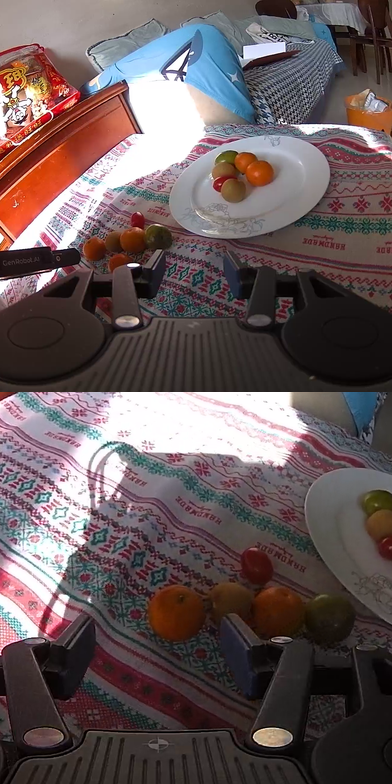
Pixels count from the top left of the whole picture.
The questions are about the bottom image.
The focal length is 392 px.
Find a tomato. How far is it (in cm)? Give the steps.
Pixel: (258, 566)
Edge pixels: (240, 568), (273, 567)
Apparent size = √((273 - 240)² + (568 - 567)²) = 33 px
Actual size ≈ 2.2 cm
Distance = focal length · actual size / apparent size = 392 · 2.2 / 33 = 26.1 cm
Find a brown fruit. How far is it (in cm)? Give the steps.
Pixel: (232, 600)
Edge pixels: (210, 601), (252, 601)
Apparent size = 252 - 210 = 42 px
Actual size ≈ 2.4 cm
Distance = focal length · actual size / apparent size = 392 · 2.4 / 42 = 22.4 cm
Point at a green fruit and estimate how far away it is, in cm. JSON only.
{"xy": [329, 618], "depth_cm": 21.0}
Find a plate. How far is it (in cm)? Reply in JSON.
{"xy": [342, 502], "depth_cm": 31.6}
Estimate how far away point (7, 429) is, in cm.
33.0
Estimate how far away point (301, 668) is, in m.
0.085
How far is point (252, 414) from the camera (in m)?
0.413
